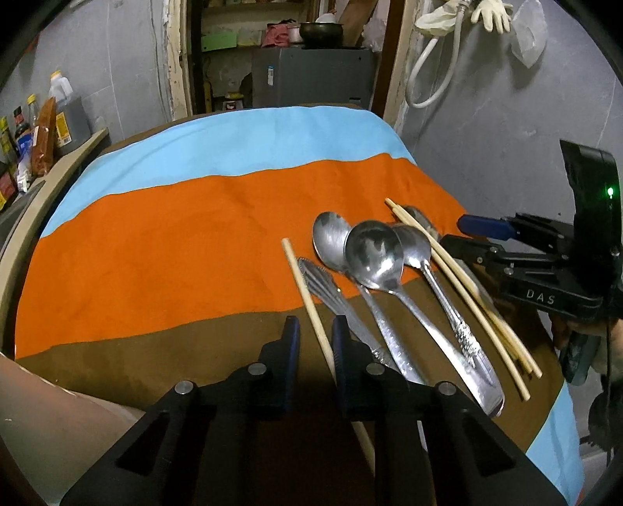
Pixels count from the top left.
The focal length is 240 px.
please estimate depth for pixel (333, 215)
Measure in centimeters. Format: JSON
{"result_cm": 16.8}
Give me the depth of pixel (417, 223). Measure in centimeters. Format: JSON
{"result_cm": 18.5}
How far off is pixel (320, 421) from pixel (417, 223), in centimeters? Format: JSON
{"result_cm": 16.4}
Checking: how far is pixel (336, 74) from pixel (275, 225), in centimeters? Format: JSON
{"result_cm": 106.4}
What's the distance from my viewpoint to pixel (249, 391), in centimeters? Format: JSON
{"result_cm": 6.5}
